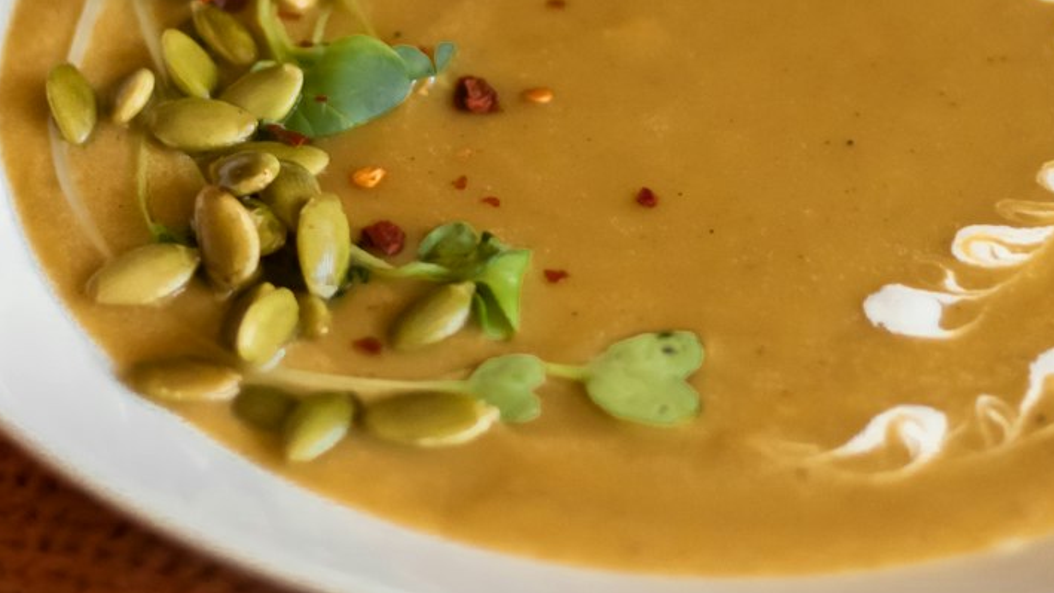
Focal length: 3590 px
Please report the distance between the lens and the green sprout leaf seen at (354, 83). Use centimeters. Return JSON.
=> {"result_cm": 39.8}
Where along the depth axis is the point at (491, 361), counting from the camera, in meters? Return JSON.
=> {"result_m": 0.371}
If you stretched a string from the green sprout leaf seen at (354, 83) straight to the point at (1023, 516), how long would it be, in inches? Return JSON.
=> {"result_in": 3.5}
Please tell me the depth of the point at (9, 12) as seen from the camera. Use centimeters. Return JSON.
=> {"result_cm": 41.2}
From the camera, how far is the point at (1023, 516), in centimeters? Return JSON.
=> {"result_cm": 36.3}
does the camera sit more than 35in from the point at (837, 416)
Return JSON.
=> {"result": false}
